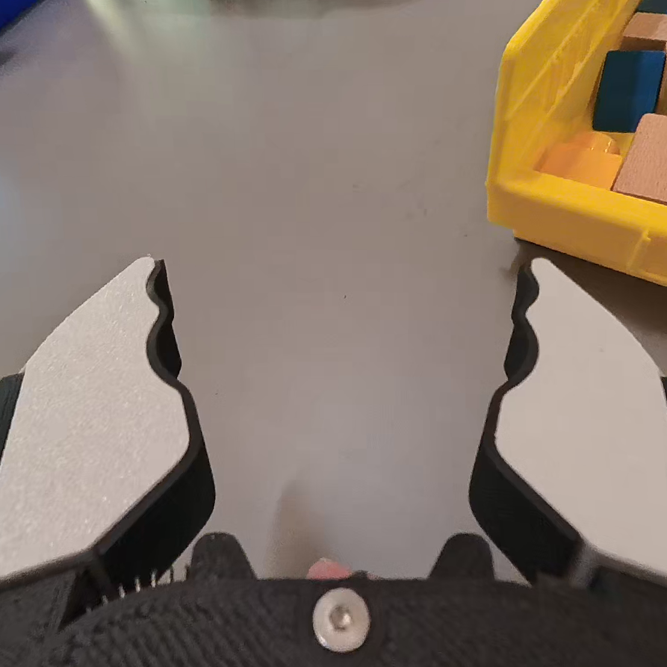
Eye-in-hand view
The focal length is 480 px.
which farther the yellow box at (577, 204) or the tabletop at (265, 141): the tabletop
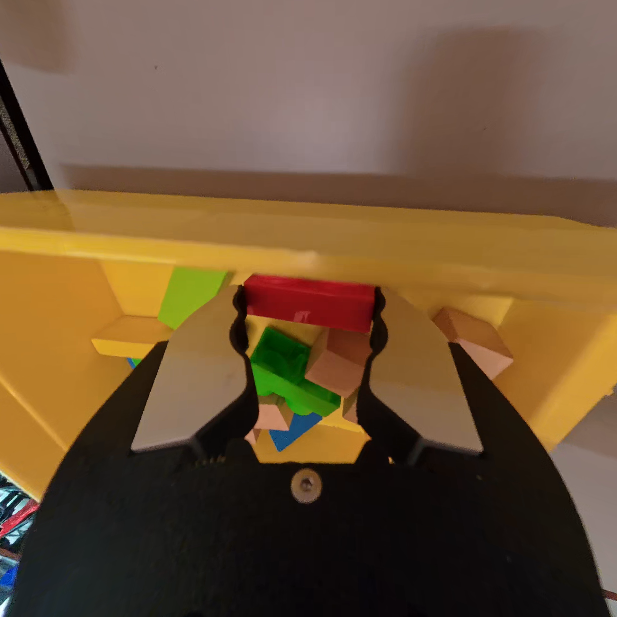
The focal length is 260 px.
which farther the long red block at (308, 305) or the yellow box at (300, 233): the long red block
